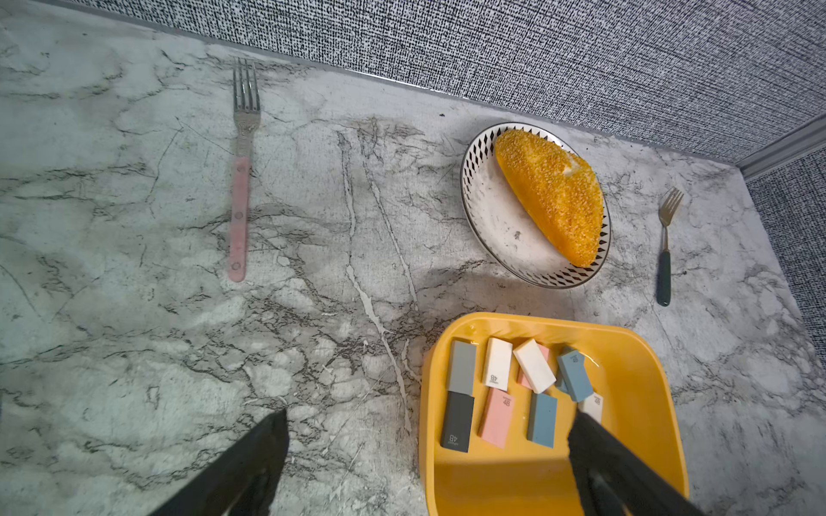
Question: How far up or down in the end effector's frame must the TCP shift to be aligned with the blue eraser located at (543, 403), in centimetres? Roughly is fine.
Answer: down by 16

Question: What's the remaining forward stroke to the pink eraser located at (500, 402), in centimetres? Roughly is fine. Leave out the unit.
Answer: 13

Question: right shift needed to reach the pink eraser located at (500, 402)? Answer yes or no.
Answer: yes

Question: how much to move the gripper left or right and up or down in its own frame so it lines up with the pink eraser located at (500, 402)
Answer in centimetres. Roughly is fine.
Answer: right by 7, down by 14

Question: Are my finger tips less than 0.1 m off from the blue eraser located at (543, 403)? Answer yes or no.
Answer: no

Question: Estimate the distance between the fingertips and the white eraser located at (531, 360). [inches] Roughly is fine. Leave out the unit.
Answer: 9

